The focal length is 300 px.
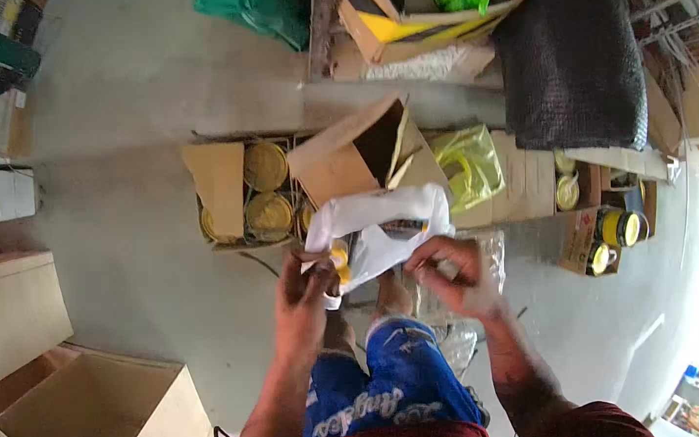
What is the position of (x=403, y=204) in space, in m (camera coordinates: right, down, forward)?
(0.097, -0.025, 0.538)

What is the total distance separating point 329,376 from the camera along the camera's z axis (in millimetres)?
630

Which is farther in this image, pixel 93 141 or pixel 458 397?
pixel 93 141

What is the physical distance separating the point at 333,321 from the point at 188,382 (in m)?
0.889

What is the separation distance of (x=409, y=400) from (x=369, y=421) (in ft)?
0.270

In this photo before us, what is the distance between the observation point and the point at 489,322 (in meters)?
0.325

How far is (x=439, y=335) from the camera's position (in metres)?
1.015

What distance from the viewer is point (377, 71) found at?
2.805 feet

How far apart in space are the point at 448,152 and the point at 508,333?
2.370 feet

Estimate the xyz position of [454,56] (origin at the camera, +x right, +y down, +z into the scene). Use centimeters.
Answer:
(32.9, -48.3, 78.0)

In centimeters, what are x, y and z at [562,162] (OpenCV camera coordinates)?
(91.5, -20.9, 103.7)

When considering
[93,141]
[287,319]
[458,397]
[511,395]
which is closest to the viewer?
[287,319]

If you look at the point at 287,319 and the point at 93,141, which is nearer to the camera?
the point at 287,319

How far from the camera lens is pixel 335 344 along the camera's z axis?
778 mm

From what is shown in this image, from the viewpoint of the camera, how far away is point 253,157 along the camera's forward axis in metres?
0.944

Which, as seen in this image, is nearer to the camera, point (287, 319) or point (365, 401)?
point (287, 319)

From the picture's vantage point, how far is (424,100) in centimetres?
99.1

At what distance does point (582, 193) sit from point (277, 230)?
5.287 feet

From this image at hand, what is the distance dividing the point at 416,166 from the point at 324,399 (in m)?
0.611

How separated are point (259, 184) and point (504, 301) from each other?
2.687 ft

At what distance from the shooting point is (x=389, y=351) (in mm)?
613

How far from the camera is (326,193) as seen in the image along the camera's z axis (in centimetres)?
75.0

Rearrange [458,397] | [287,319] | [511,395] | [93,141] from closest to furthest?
[287,319] → [511,395] → [458,397] → [93,141]
